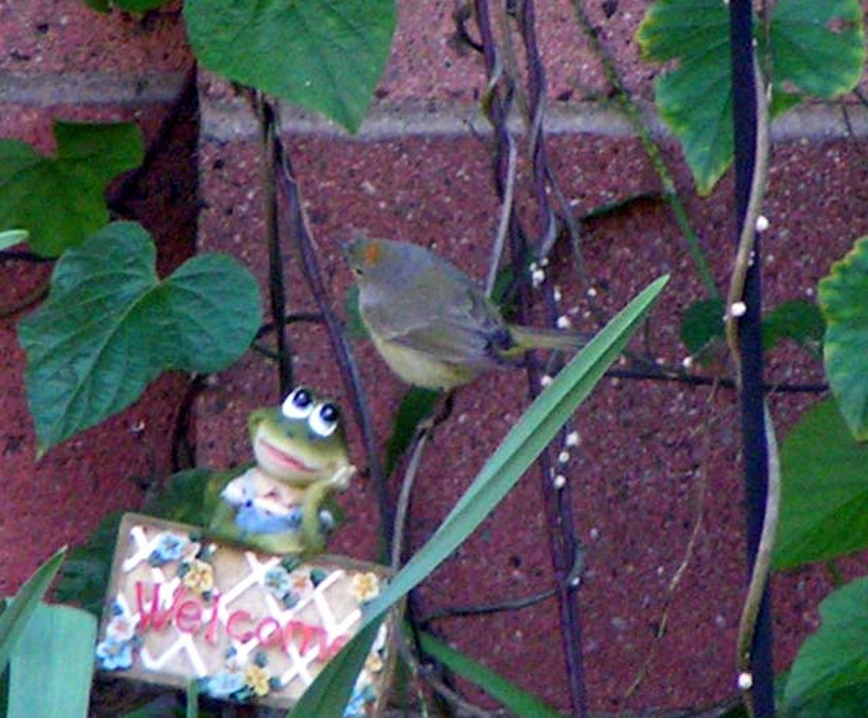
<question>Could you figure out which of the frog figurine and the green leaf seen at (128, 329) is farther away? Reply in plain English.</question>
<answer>The green leaf sits farther back.</answer>
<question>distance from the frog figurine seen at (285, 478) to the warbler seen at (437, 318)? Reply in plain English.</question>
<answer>Best guess: 0.29m.</answer>
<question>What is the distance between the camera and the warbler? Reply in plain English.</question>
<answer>I'd estimate 1.37m.</answer>
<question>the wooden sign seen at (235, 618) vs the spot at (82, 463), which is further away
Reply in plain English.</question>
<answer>The more distant is the spot at (82, 463).</answer>
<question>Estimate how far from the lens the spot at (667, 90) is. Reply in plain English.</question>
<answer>1.28m.</answer>
